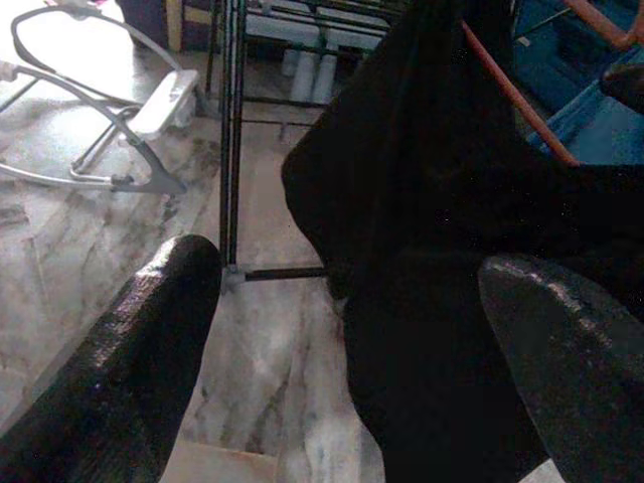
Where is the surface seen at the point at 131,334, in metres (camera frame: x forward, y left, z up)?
(0.061, 0.029, -0.014)

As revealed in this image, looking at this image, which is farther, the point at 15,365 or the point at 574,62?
the point at 574,62

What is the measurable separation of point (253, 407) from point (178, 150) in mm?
742

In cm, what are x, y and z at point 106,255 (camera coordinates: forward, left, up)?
(86.4, 46.7, -3.1)

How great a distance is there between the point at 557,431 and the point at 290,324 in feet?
2.68

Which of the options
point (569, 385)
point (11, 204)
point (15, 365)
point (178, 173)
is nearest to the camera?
point (569, 385)

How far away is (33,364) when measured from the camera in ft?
2.26

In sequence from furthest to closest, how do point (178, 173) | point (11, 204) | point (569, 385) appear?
point (178, 173) > point (11, 204) > point (569, 385)

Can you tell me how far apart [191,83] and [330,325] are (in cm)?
71.6

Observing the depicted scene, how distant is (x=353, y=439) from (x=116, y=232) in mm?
660

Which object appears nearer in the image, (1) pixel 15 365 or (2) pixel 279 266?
(1) pixel 15 365

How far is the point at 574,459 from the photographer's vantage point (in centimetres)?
6.9

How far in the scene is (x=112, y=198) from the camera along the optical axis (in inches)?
38.15

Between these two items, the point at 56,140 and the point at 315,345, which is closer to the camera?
the point at 315,345

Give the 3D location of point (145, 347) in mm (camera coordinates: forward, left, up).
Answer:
(62, 28, -16)

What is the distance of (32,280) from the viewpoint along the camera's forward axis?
0.79 meters

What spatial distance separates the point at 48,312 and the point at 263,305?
39.9 cm

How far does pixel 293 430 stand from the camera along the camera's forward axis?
0.73 meters

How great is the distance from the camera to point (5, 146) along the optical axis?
3.265 feet

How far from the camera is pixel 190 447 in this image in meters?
0.67

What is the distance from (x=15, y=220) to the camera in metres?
0.86

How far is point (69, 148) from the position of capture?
1.04 metres
